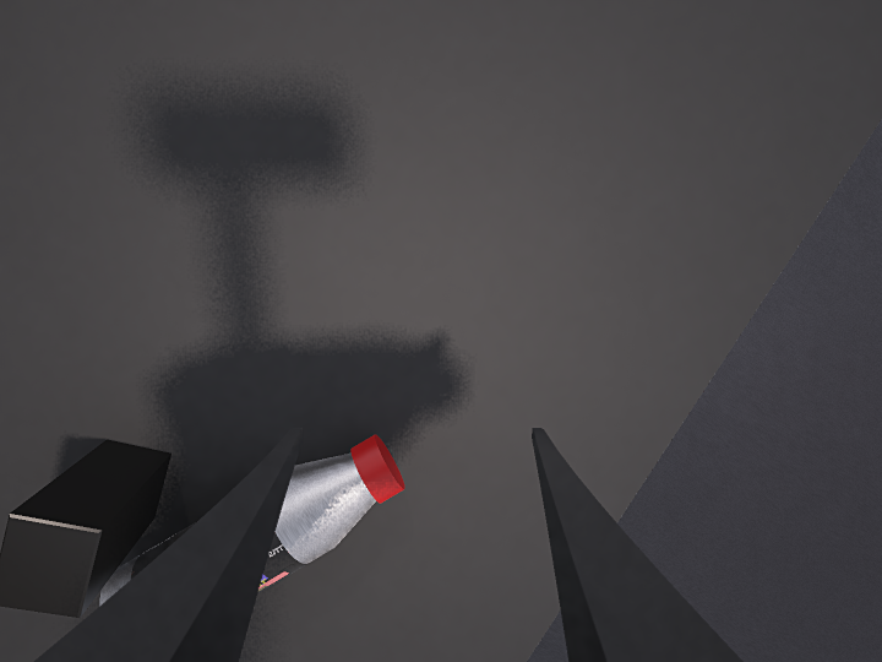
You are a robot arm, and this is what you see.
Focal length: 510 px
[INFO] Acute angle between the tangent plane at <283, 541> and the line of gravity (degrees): 85
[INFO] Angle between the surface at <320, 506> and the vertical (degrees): 66
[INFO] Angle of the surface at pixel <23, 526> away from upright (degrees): 89
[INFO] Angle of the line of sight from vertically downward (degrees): 13
